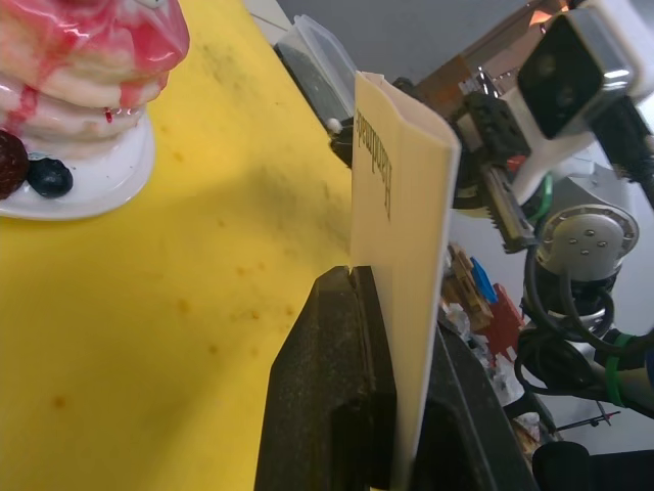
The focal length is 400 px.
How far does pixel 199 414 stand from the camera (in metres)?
0.141

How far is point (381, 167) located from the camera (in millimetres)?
70

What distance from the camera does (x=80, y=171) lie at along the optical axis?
141 millimetres

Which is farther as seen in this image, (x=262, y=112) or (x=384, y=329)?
(x=262, y=112)

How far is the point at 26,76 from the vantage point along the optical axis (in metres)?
0.108

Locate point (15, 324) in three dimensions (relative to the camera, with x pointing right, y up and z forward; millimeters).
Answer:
(-84, -23, 110)

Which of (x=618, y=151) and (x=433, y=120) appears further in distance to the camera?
(x=618, y=151)

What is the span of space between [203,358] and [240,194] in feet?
0.346

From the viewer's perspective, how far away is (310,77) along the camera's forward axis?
440 mm

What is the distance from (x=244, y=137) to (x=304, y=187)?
0.061 meters

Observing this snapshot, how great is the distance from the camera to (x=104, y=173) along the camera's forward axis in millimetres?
150

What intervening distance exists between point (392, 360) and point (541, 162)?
170mm

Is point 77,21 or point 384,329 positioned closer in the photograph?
point 384,329

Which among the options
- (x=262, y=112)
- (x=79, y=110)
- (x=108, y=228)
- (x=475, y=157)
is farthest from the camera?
(x=262, y=112)

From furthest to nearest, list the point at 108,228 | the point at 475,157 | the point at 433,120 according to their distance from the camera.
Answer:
1. the point at 475,157
2. the point at 108,228
3. the point at 433,120

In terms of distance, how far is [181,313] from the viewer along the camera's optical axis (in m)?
0.157

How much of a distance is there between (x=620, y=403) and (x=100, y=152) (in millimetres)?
361

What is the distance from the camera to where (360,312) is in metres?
0.069

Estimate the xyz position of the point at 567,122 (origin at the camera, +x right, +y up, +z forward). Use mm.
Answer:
(104, 51, 173)

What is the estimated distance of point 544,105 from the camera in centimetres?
18.1

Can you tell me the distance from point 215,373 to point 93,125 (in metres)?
0.098

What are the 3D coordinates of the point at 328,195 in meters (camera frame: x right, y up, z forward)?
(0.004, 0.038, 0.341)

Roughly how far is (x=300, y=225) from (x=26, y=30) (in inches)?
7.51
